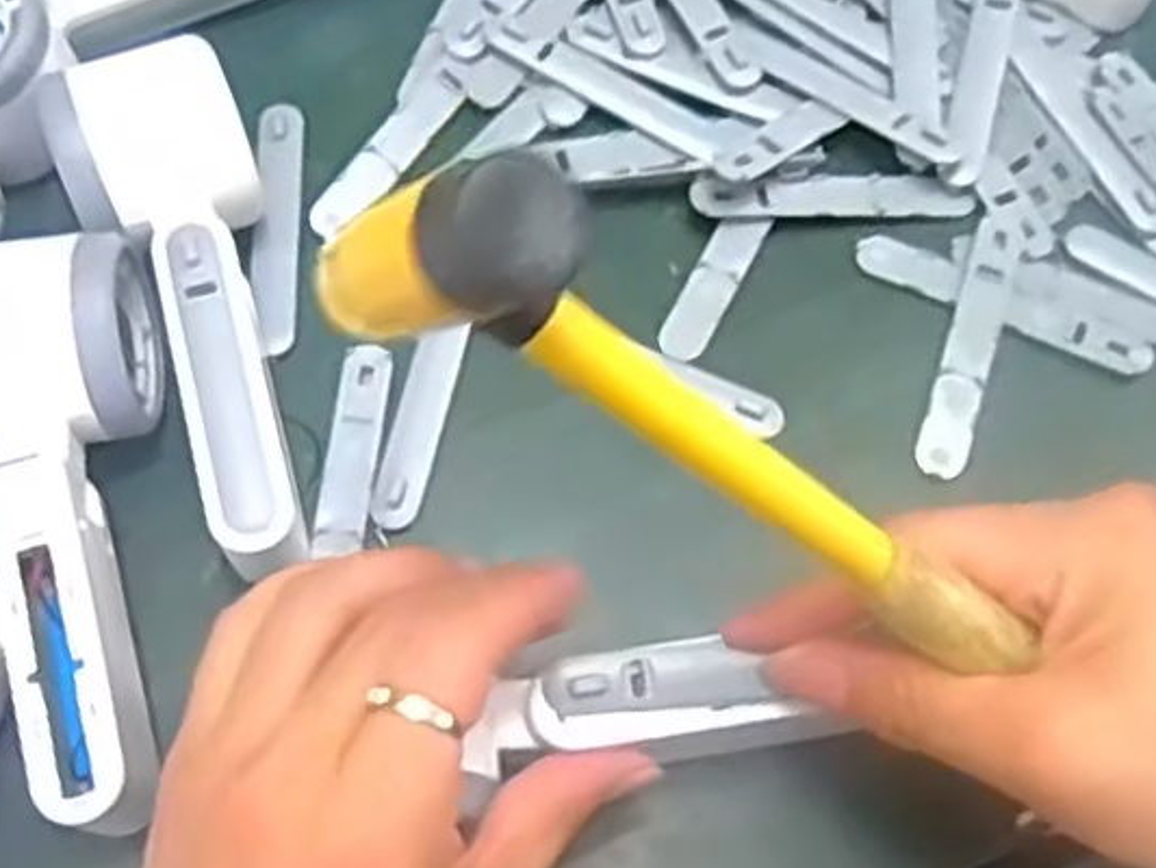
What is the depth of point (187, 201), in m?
0.349
